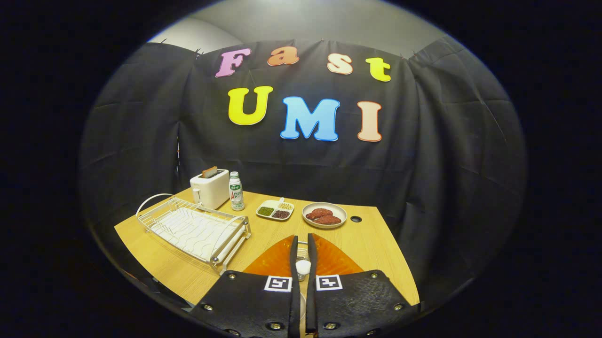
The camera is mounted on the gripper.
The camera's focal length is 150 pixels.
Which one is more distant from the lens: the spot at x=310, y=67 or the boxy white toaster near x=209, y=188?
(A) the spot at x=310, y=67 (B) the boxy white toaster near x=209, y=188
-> (A)
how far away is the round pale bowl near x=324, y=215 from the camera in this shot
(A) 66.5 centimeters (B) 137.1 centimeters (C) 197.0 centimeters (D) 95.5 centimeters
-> (A)
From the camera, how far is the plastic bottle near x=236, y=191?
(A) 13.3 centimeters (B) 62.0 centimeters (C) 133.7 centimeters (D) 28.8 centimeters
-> (B)
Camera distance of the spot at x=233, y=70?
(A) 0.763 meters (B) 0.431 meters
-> (A)
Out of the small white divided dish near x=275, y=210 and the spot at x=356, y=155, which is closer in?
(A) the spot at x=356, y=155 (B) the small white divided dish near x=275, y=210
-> (B)
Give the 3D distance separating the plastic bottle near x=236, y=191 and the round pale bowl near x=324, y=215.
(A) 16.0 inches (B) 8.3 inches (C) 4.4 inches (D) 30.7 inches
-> (A)
